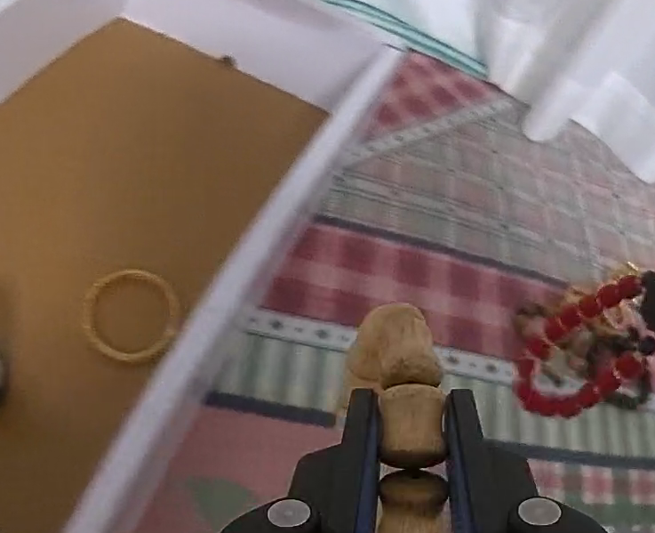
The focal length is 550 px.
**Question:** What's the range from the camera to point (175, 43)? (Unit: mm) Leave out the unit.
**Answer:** 509

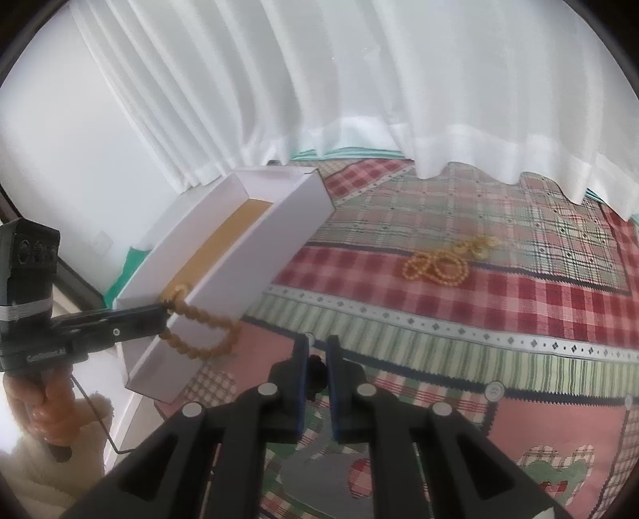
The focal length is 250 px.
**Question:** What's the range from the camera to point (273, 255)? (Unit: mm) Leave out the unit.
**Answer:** 399

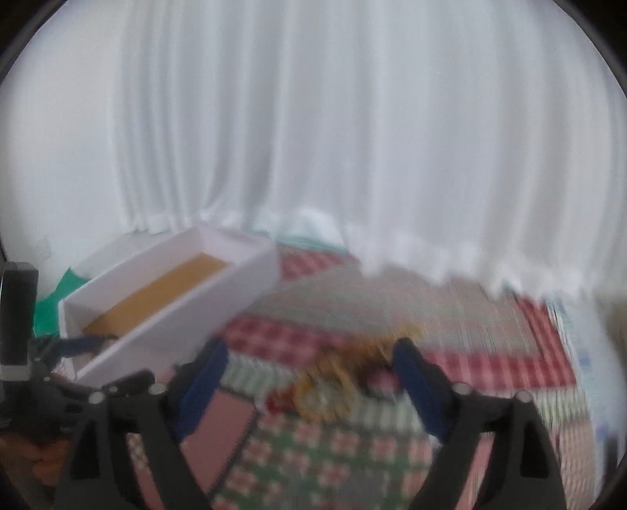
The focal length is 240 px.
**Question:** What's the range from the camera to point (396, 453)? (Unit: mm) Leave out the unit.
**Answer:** 222

